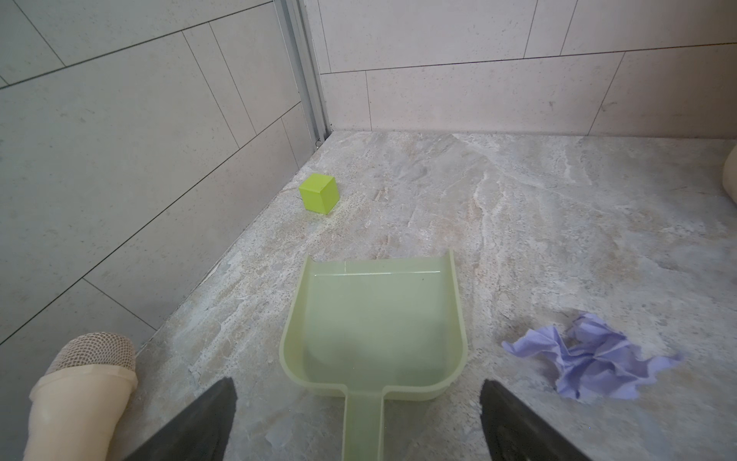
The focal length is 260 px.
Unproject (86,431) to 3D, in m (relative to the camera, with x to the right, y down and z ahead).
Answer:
(-0.151, 0.097, 0.143)

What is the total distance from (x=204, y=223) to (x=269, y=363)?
20.0cm

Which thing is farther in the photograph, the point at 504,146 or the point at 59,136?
the point at 504,146

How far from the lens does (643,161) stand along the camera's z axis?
26.4cm

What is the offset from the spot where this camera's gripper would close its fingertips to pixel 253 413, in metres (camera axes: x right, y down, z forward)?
(-0.066, 0.052, 0.075)

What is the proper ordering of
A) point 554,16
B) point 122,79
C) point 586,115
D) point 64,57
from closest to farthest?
point 64,57 < point 122,79 < point 554,16 < point 586,115

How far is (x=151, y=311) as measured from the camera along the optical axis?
0.872 feet

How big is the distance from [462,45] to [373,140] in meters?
0.157

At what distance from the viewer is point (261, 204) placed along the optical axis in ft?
1.282

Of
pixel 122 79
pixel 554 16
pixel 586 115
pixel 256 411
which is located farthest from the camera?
pixel 586 115

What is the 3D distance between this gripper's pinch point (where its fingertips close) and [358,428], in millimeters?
78

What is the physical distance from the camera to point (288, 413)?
0.165 m

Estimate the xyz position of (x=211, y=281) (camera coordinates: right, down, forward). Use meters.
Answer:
(-0.144, 0.033, 0.256)

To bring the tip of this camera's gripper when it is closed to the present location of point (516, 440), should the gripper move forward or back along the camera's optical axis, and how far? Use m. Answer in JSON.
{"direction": "back", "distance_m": 0.024}

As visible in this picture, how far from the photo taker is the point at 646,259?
0.632ft

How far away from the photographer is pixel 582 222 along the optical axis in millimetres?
226

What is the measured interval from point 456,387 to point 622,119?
39.1 centimetres

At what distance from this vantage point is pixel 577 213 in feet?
0.766

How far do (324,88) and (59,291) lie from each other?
0.411m

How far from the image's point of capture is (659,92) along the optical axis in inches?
11.71

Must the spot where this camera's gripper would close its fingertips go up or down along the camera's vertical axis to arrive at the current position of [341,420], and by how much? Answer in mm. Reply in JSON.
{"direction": "down", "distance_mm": 49}

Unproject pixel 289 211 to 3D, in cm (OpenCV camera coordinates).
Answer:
(-8.1, -3.9, 31.2)

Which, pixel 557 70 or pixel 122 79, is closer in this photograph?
pixel 122 79

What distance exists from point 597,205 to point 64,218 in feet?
1.485

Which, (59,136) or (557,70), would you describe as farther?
(557,70)

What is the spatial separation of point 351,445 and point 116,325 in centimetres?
24.3

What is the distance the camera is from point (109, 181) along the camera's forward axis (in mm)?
224
